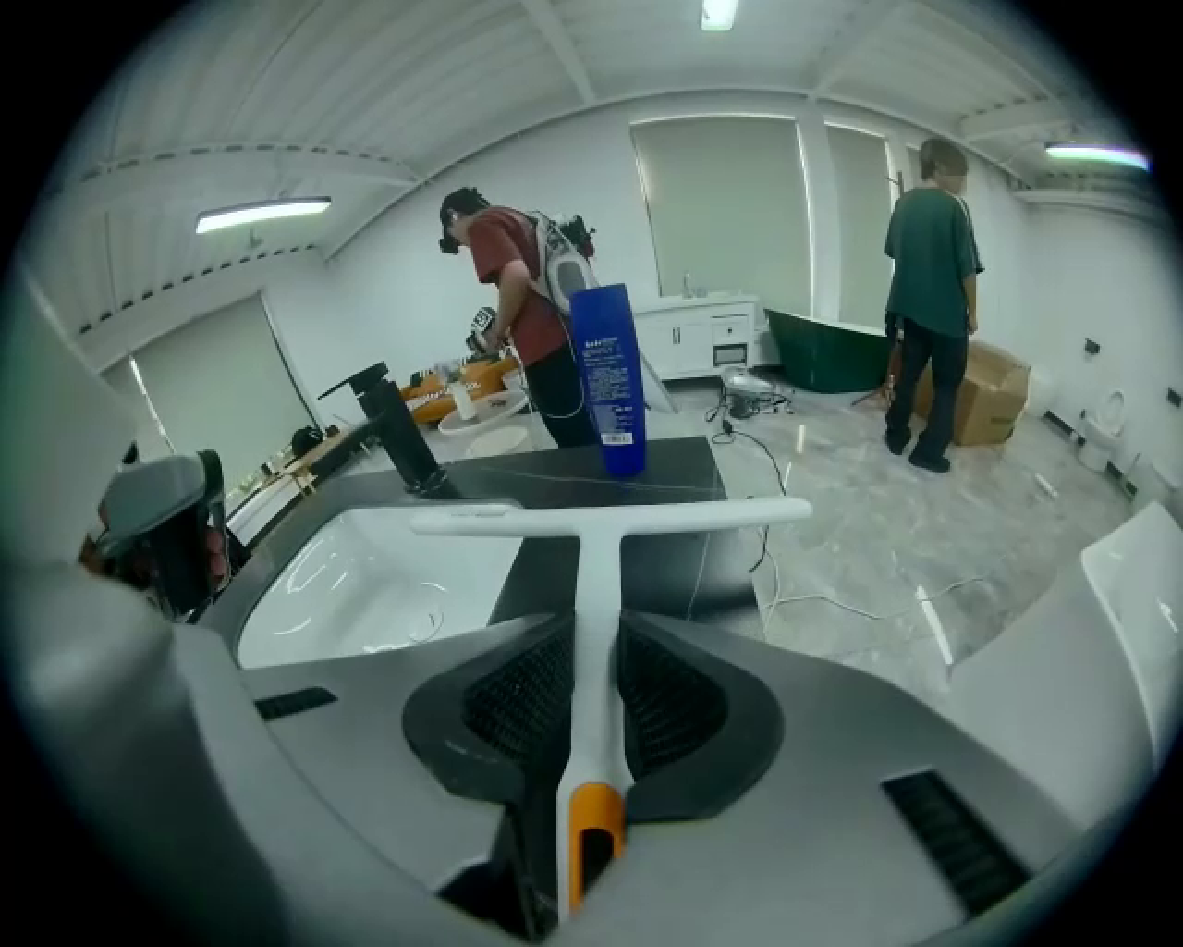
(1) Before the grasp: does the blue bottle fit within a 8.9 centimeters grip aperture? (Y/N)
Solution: Y
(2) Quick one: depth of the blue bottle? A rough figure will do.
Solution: 23 centimeters
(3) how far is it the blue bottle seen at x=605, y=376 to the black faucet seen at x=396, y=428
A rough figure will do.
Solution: 29 centimeters
